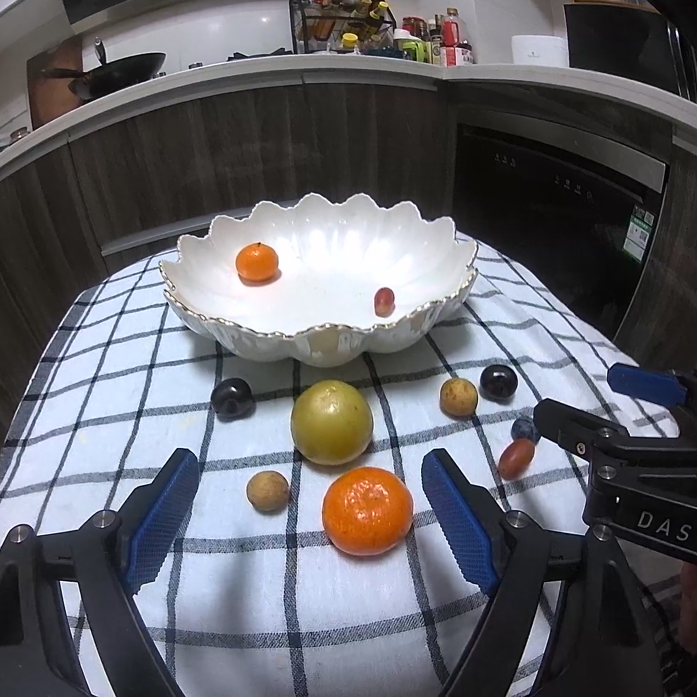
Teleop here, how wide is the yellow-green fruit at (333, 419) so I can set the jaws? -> 45 millimeters
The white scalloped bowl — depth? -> Around 293 millimeters.
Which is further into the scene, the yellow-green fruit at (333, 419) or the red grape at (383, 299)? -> The more distant is the red grape.
